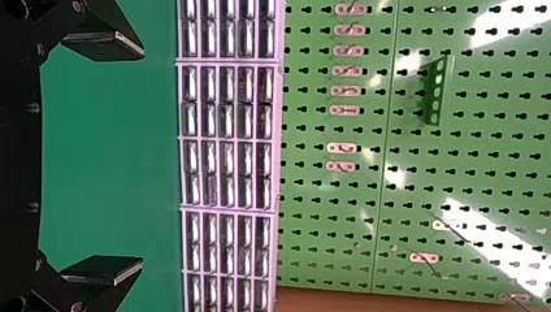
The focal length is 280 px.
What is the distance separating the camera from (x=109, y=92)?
0.417m

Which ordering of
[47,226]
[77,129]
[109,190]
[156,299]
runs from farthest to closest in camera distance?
[156,299] → [109,190] → [77,129] → [47,226]

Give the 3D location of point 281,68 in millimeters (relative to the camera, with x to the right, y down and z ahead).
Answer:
(11, -218, 675)

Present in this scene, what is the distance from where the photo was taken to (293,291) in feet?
2.770

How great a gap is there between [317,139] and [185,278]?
0.492 metres

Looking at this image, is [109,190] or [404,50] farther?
[404,50]

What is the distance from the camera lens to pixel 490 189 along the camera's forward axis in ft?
2.403

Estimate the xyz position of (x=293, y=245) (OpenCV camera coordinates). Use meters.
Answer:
(0.047, 0.252, 0.816)

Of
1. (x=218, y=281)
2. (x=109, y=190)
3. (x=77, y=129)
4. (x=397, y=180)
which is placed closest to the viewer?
(x=77, y=129)

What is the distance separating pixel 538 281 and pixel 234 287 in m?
0.820

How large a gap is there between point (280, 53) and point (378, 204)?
1.556ft

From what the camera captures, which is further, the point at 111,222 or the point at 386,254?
the point at 386,254

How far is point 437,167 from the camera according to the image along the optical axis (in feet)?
2.413

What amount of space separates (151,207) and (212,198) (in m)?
0.150

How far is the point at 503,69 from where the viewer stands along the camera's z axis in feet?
2.231

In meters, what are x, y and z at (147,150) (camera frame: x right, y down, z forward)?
(-0.243, -0.016, 0.525)

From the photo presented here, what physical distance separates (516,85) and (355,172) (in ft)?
1.452

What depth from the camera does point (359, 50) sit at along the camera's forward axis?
710mm

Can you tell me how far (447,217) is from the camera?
75.4cm

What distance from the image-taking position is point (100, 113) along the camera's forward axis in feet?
1.311

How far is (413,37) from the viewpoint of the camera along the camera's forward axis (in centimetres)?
69.1

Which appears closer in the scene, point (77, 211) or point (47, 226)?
point (47, 226)

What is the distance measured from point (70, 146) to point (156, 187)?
226mm
